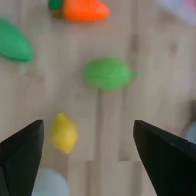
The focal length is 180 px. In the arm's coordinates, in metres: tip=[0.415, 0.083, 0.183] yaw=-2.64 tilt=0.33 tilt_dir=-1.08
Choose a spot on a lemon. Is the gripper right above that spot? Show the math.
Lemon: at (64, 133)
Going straight down, the gripper lands at: (84, 104)
Error right in the image ≈ -0.031 m
Error up in the image ≈ -0.044 m
Image right, in the arm's axes = (cos(yaw), sin(yaw)) = (cos(-2.64), sin(-2.64)) = (-0.877, -0.481)
Image up, in the arm's axes = (-sin(yaw), cos(yaw)) = (0.481, -0.877)
Move = error right × image right + error up × image up = -0.031 × (-0.877, -0.481) + (-0.044) × (0.481, -0.877) = (0.006, 0.053) m
Target = tip + move = (0.415, 0.083) + (0.006, 0.053) = (0.421, 0.136) m
Length of the move = √(0.006² + 0.053²) = 0.053 m
Lined up (within 0.02 m)? 0.053 ≥ 0.02, so no
